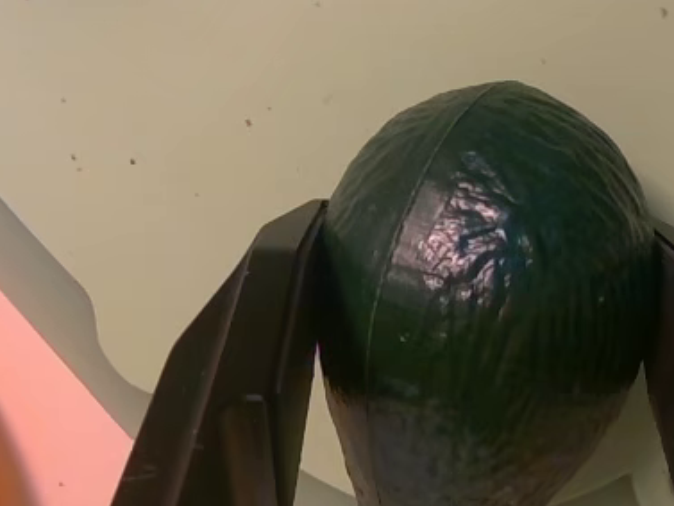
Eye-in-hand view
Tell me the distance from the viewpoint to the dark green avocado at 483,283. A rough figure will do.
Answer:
9 centimetres.
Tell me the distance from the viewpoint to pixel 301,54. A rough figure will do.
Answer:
16 centimetres.
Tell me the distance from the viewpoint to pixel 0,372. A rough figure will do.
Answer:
23 centimetres.
